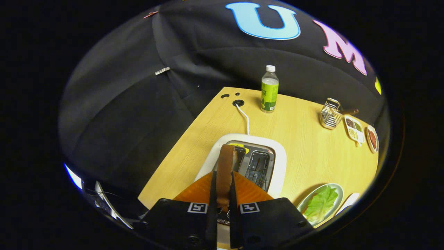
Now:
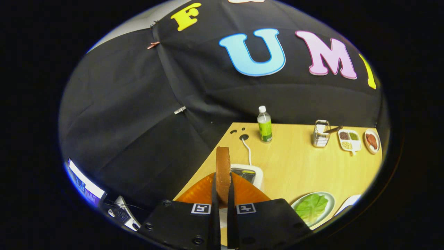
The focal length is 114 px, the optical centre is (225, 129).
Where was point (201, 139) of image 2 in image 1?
[184, 105]
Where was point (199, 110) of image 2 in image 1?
[185, 71]
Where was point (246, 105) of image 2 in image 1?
[244, 68]
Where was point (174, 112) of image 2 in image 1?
[155, 73]
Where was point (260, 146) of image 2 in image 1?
[259, 115]
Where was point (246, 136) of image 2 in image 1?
[241, 102]
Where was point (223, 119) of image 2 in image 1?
[213, 83]
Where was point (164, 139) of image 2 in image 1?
[140, 105]
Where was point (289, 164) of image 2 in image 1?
[296, 141]
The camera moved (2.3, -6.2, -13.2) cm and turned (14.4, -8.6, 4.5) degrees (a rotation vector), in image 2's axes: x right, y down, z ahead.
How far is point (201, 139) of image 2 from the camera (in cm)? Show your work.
Match in image 1: (184, 105)
Lens distortion: too large to triangulate
Depth ≈ 93.8 cm
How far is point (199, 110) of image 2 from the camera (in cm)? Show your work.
Match in image 1: (185, 71)
Lens distortion: too large to triangulate
Depth ≈ 83.8 cm
